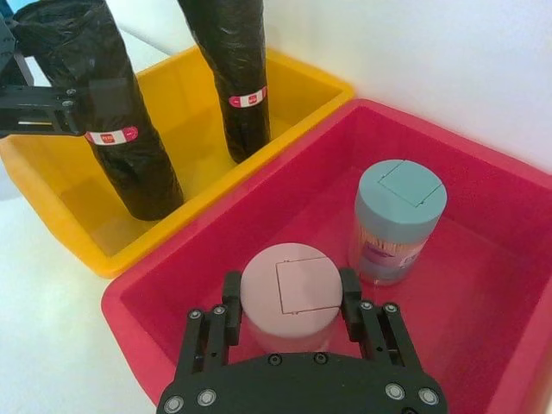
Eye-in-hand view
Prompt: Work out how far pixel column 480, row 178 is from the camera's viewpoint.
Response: 23.4 cm

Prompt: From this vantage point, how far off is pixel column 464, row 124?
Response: 24.9 cm

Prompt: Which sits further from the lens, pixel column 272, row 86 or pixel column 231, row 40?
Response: pixel column 272, row 86

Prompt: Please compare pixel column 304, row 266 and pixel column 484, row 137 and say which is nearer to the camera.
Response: pixel column 304, row 266

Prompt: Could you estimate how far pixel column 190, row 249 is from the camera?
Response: 20.2 cm

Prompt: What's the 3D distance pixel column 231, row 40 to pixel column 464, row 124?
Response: 17.9 cm

